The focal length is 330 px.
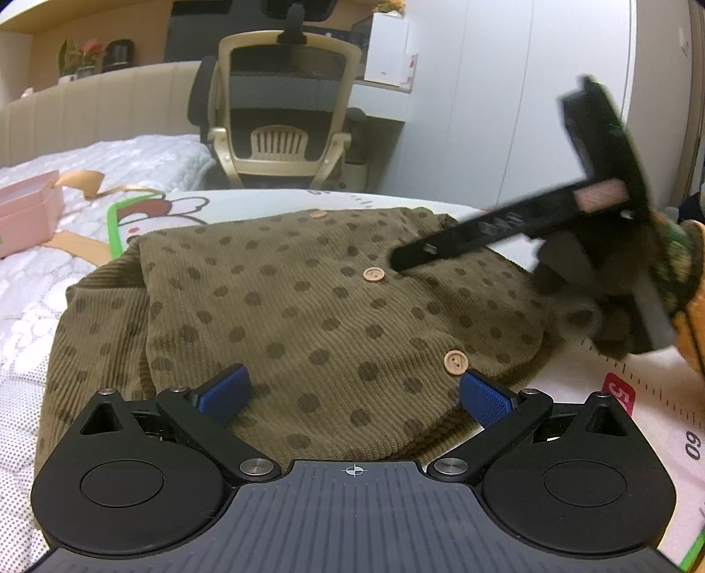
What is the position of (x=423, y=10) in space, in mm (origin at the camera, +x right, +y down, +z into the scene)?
(343, -1409, 1184)

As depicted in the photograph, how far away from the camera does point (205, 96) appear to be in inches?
33.63

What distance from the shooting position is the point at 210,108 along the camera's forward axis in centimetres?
90.0

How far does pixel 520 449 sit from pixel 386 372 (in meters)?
0.096

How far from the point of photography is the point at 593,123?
0.126 metres

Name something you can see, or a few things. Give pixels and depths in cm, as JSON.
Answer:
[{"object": "beige office chair", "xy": [277, 122], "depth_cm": 100.8}]

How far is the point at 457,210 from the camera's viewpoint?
1.553 ft

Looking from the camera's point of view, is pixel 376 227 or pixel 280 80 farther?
pixel 280 80

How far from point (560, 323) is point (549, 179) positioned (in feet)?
2.692

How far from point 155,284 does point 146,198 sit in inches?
11.56

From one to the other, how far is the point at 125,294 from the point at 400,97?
63.80 inches

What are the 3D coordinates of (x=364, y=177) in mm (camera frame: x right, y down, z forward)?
(57, -710, 1988)

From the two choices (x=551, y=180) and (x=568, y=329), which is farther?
(x=551, y=180)

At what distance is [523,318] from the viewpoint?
218 mm

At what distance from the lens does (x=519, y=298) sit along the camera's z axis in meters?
0.237

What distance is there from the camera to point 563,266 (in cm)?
17.9

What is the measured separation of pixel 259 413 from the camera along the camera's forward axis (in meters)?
0.132

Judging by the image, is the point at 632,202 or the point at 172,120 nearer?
the point at 632,202
